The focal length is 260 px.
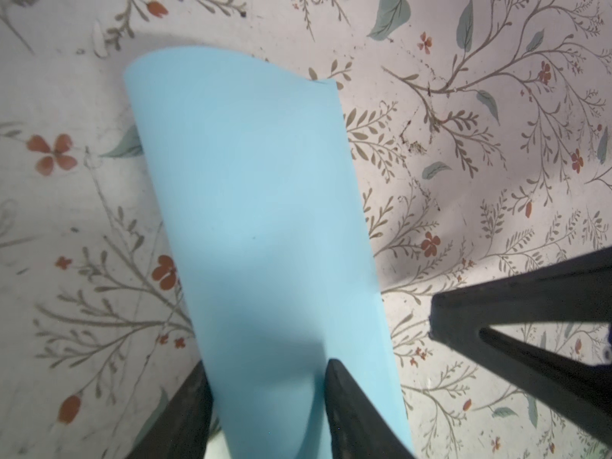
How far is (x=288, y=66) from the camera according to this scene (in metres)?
0.108

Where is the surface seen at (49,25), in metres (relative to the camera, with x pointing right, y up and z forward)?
(-0.078, 0.059, 0.067)

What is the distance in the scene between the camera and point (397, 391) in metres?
0.145

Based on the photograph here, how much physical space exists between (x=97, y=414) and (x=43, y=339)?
0.096ft

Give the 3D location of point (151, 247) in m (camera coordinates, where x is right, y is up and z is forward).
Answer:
(-0.054, -0.006, 0.083)

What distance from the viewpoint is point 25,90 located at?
0.065 m

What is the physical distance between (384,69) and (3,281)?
0.563 feet

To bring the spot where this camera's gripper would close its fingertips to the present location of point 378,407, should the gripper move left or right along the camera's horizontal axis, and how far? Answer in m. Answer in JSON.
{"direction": "right", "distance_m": 0.050}

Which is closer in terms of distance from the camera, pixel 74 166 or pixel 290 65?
pixel 74 166

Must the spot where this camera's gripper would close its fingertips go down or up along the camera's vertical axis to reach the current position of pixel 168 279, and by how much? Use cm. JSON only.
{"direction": "up", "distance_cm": 3.3}

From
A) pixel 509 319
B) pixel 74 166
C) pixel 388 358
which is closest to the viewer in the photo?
pixel 74 166

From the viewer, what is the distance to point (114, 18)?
76mm

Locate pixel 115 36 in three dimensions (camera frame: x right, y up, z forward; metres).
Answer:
(-0.063, 0.060, 0.076)

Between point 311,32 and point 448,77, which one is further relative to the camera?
point 448,77

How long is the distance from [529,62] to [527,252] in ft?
0.405

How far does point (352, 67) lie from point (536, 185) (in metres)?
0.171

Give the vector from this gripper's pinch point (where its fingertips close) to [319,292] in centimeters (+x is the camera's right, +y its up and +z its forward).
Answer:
(2.0, 2.6, 1.5)

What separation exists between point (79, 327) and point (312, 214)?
3.53 inches

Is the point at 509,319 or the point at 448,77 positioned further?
the point at 448,77

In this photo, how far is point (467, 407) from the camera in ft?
0.582

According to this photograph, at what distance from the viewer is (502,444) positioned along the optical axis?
0.647ft

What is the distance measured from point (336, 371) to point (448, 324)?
0.175 ft

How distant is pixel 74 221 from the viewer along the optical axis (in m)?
0.072

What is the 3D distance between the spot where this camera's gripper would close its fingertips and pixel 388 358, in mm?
75

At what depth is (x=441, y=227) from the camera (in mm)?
161

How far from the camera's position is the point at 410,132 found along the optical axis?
0.479 feet

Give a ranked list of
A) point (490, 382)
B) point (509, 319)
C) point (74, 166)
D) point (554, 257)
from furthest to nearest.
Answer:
point (554, 257), point (490, 382), point (509, 319), point (74, 166)
